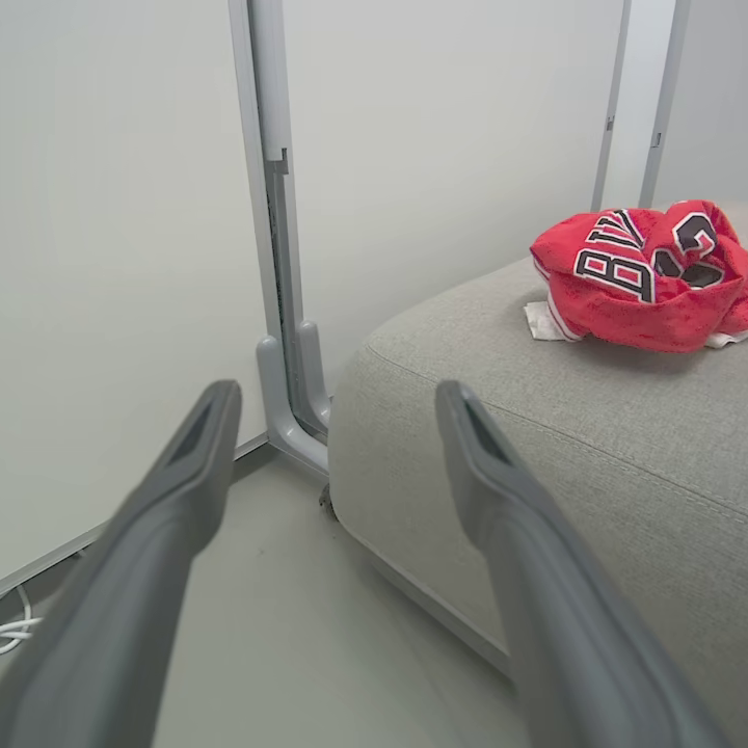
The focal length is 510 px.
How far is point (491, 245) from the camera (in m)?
1.135
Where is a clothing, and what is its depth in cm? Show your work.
Pixel: (657, 282)
Edges: (646, 210), (663, 350)
Size in pixels = √((663 - 646)² + (350 - 210)²) = 141 px
Real size ≈ 10.9 cm
Depth = focal length × real size / size in pixels = 510 × 10.9 / 141 = 39.4 cm
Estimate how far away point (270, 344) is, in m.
0.777
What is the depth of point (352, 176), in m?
0.791
